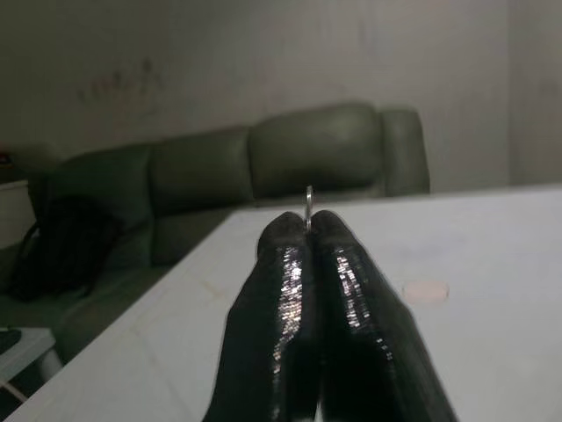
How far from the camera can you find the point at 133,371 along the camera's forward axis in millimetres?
353

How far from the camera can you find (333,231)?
3.32 inches

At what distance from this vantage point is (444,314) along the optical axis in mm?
362

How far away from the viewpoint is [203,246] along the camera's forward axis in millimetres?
688

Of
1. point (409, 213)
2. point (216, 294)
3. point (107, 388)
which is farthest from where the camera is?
point (409, 213)

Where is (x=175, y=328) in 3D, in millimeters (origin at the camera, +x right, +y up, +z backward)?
(-121, -140, -415)

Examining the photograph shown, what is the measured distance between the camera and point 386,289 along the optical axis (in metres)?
0.068

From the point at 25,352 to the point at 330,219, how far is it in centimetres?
115.6

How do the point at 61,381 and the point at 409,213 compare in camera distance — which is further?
the point at 409,213

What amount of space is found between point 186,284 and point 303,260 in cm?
48.4

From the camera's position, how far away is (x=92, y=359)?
38.6 cm

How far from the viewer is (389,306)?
0.212ft

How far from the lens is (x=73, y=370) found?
37.1cm

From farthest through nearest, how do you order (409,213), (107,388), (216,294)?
1. (409,213)
2. (216,294)
3. (107,388)

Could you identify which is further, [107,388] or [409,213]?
[409,213]

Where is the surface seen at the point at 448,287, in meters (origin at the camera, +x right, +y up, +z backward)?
(0.193, -0.092, -0.406)

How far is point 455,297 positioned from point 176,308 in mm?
332

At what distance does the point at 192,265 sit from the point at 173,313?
14.6 cm

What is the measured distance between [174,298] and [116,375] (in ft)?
0.472

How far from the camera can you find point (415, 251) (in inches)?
20.04

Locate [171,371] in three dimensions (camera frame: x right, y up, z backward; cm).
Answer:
(-10.3, -15.7, -34.3)

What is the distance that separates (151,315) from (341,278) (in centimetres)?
44.1
